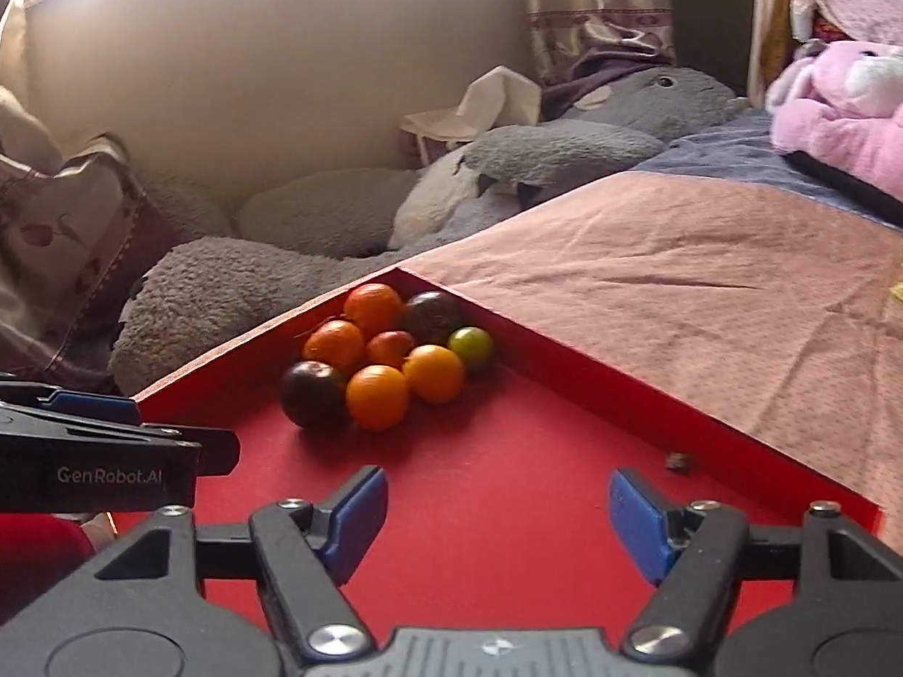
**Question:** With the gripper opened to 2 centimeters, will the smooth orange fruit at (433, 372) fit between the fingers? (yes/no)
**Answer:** no

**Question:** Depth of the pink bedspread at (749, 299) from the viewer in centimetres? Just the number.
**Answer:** 36.5

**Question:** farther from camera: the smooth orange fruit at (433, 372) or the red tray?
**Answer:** smooth orange fruit

